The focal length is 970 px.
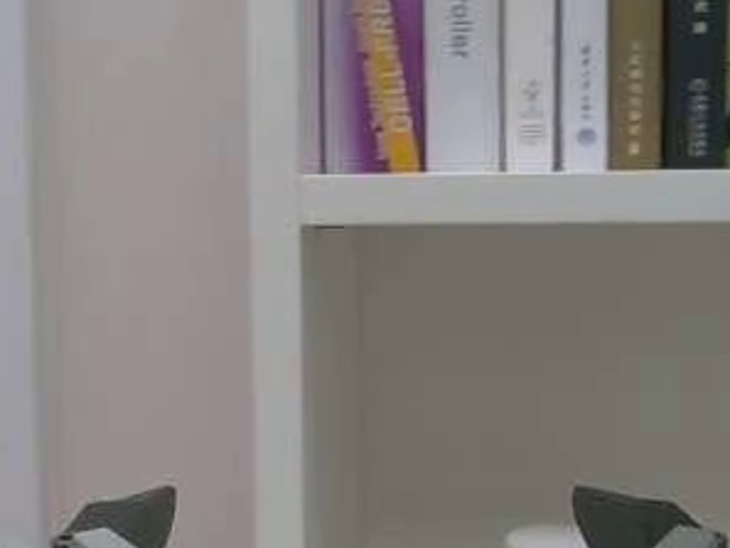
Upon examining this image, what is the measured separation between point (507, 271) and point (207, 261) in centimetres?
18.4

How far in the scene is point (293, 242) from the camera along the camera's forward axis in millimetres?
346

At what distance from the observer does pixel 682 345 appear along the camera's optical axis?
0.57 metres

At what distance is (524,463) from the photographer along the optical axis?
58.0 cm

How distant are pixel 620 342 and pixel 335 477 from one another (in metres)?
0.21

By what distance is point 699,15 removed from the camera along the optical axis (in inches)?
14.95

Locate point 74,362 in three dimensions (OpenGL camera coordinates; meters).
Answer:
(-0.188, -0.057, -0.617)

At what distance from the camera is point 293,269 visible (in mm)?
346

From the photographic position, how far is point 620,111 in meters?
0.38

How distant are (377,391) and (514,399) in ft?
0.27

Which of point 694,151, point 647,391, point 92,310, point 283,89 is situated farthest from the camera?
point 92,310

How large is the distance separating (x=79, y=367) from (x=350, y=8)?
32.8 cm

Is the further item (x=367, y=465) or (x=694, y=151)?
(x=367, y=465)

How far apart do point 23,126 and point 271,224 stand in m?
0.31

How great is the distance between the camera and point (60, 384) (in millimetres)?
618

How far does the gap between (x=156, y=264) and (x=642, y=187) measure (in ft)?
1.16

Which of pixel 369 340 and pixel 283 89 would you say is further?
pixel 369 340

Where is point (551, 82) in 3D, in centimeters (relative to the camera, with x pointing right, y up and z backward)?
(7.3, 7.5, -38.7)

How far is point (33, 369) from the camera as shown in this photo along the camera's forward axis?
1.976ft

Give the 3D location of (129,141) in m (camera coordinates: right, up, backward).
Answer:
(-0.149, 0.083, -0.604)

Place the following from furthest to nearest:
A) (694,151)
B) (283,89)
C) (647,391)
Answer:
1. (647,391)
2. (694,151)
3. (283,89)

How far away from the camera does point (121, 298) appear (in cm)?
61.0
